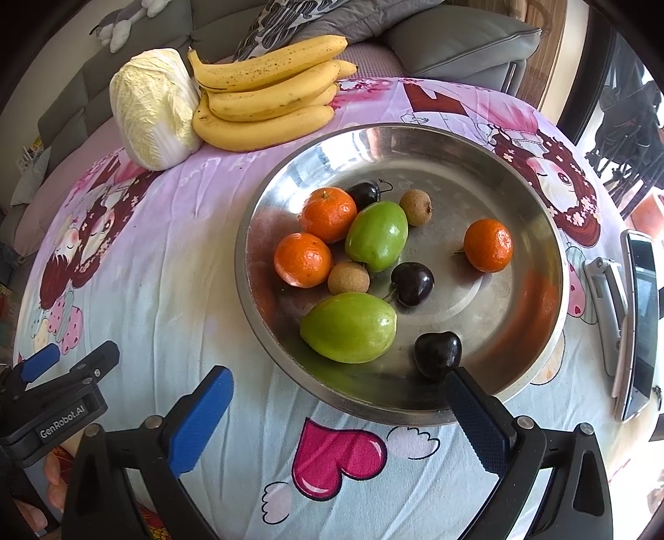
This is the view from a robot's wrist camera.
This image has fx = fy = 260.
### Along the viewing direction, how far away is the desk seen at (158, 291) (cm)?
18.8

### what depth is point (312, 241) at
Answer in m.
0.159

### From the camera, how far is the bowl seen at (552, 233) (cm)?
13.8

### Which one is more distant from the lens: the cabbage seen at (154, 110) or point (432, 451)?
cabbage seen at (154, 110)

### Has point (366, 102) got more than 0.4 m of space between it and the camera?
no

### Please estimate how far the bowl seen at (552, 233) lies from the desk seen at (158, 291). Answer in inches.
13.0

